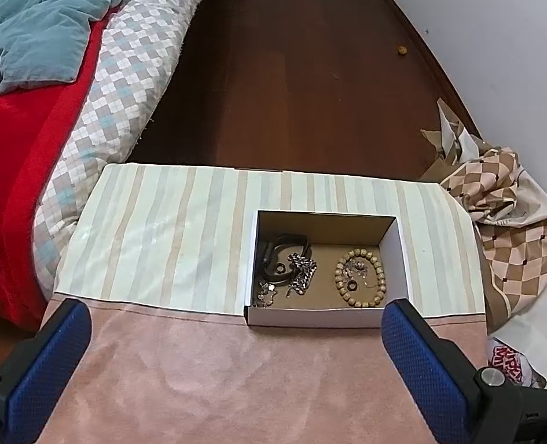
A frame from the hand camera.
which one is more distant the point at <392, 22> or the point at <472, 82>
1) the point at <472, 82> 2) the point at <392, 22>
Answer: 2)
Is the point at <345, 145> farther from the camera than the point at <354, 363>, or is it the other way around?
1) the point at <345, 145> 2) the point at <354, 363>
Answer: 1)
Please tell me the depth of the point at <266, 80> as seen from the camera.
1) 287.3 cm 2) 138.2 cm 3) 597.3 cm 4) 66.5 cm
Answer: 2)
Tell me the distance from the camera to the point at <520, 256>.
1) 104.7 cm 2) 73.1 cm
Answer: 2)
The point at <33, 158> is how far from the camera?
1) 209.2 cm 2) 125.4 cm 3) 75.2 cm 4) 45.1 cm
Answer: 4)
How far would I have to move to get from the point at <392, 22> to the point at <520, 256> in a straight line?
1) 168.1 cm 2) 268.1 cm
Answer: 1)
